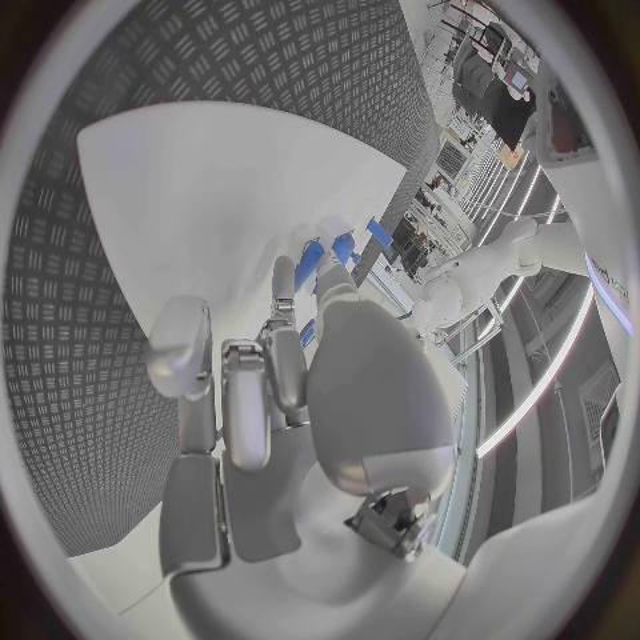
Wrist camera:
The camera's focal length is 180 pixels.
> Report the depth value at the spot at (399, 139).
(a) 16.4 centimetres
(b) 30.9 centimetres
a
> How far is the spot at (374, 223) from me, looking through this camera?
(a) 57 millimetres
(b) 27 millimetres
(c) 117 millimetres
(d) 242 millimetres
d
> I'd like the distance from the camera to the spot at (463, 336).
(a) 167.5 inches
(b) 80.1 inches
b
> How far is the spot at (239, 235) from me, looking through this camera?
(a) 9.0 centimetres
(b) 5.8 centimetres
a
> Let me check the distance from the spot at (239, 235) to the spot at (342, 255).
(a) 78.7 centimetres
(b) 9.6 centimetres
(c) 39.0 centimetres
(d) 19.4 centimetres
b
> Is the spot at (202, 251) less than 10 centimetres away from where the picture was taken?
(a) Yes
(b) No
a
